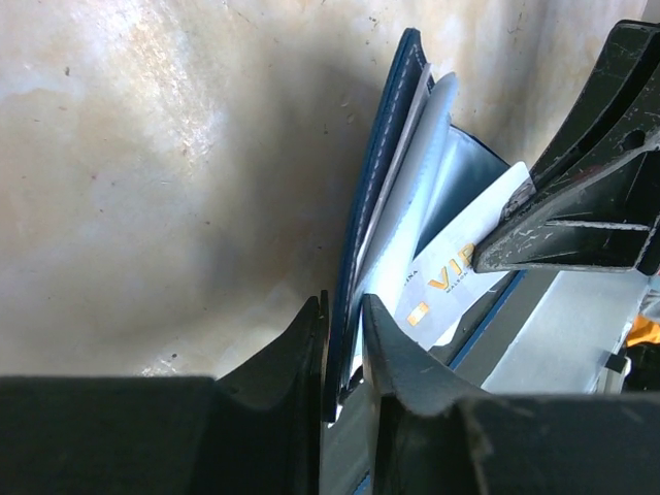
Question: In terms of distance from the camera, by what margin does pixel (607,141) exceed pixel (64,42)? Give it in centimetres. Roughly is fine. Tell me briefly.
Answer: Around 9 centimeters, I think.

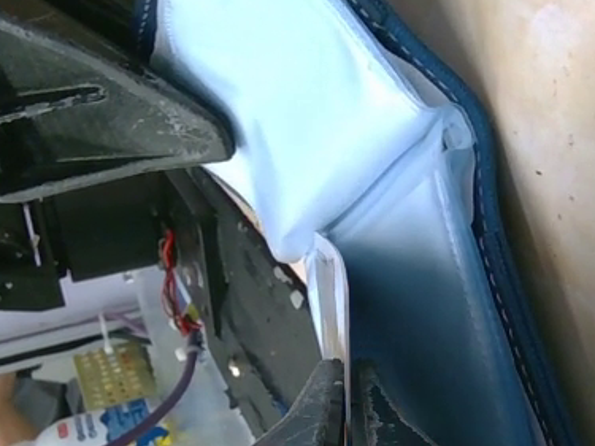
Question: In terms of distance from the camera, by what margin does pixel (308,81) exceed pixel (494,302)? Give it in centimetres. Roughly is fine. Tell me briefly.
Answer: Around 3 centimeters, I think.

